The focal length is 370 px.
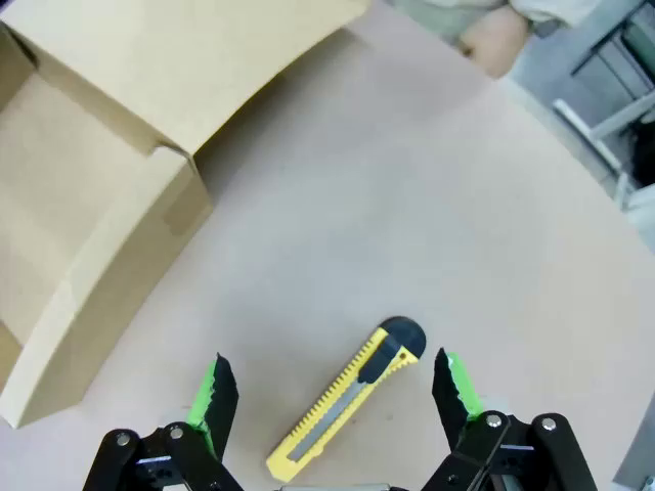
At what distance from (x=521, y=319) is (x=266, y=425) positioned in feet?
0.705

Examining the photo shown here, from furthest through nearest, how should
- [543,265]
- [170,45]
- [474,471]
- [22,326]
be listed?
[543,265] > [22,326] > [170,45] > [474,471]

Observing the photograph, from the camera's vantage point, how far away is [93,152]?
9.72 inches

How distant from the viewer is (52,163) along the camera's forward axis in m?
0.240

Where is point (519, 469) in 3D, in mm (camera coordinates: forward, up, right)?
(85, -62, 55)

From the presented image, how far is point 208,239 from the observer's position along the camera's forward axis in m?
0.251

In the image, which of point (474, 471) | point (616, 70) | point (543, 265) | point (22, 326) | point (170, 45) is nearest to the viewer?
point (474, 471)

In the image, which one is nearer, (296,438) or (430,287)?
(296,438)

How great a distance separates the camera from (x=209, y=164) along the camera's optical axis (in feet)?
0.852

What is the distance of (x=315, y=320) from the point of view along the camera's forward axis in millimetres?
253

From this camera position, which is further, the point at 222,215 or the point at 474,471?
the point at 222,215

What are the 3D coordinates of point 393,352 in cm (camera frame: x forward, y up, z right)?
(24.7, -6.7, 4.5)

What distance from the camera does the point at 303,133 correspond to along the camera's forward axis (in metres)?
0.274

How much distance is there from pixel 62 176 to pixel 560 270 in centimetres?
42.9

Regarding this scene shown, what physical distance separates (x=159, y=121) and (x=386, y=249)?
175mm

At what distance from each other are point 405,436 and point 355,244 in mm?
147

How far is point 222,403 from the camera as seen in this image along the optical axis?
0.114 metres

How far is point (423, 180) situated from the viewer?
28.1cm

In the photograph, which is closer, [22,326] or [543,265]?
[22,326]

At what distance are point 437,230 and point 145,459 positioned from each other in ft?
0.811

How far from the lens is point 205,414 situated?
10.0 centimetres

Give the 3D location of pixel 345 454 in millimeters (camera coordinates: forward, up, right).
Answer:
(240, -143, 13)

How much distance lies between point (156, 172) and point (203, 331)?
12.0cm
